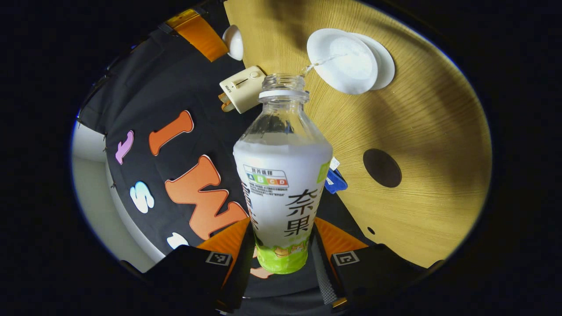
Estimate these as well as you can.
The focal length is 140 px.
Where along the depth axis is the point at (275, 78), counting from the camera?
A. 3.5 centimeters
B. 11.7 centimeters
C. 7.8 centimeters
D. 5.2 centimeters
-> C
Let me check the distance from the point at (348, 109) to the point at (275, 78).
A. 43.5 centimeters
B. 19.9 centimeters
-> B
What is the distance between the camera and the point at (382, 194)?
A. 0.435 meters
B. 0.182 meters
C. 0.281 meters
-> C
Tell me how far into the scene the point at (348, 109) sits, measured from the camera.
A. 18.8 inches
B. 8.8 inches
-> B
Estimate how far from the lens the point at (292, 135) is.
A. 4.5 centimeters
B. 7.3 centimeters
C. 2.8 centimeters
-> B
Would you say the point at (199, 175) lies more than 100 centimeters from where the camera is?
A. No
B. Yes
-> A
